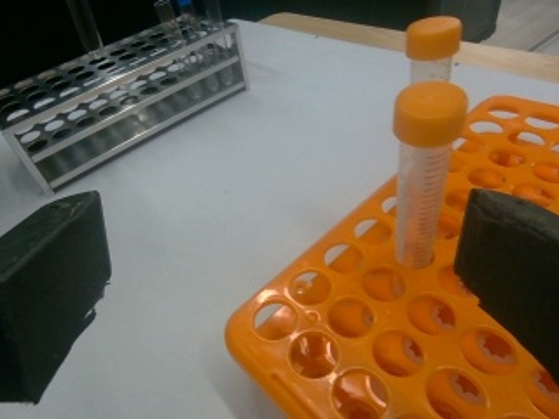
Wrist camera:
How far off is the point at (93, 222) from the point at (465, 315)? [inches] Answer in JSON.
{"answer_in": 5.5}
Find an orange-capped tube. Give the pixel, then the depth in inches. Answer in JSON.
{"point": [427, 175], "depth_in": 5.2}
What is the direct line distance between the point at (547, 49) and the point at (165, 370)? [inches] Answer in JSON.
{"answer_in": 89.6}
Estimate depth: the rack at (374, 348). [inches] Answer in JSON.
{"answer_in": 5.9}
